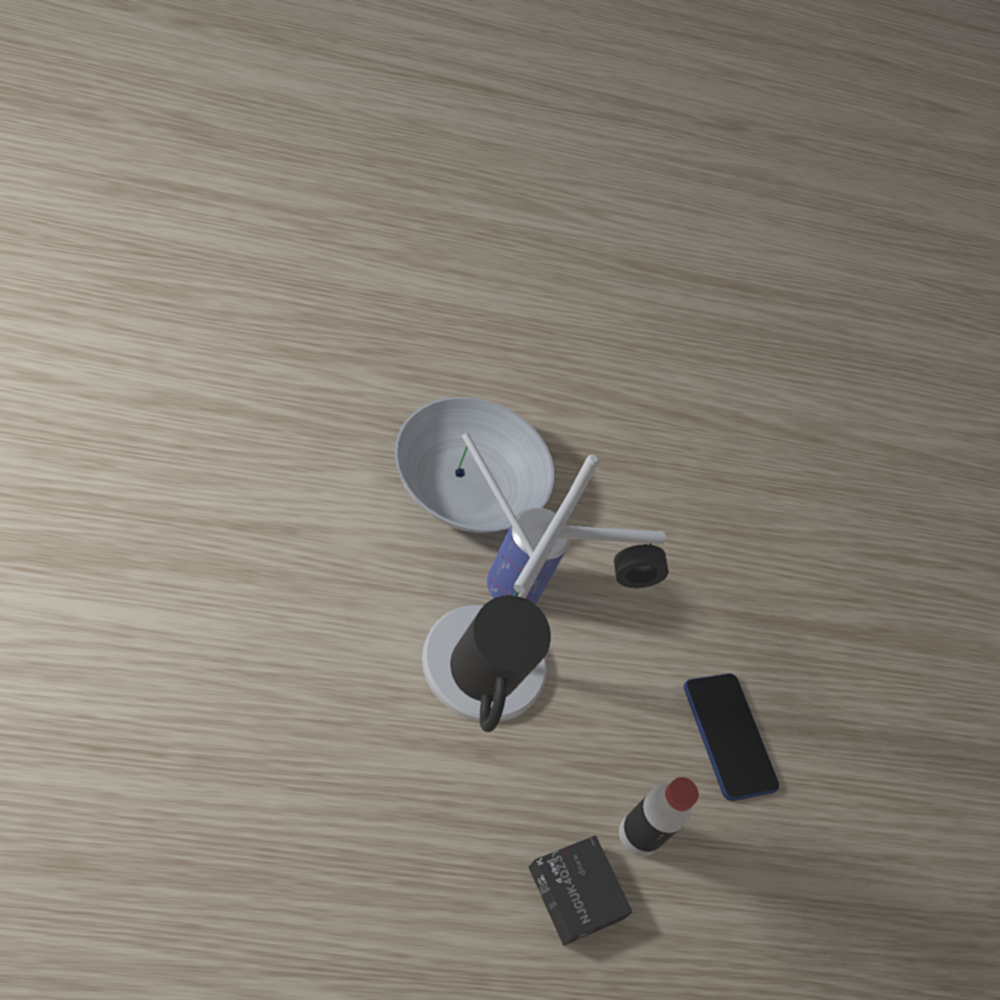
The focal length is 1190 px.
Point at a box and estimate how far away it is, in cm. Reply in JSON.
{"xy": [579, 890], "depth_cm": 116.8}
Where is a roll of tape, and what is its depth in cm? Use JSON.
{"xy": [641, 566], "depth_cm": 111.8}
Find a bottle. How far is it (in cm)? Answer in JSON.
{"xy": [658, 816], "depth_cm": 116.2}
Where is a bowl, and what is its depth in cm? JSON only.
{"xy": [500, 447], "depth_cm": 147.2}
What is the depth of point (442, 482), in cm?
143.4
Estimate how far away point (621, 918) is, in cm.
117.3
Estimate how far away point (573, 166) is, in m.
1.844
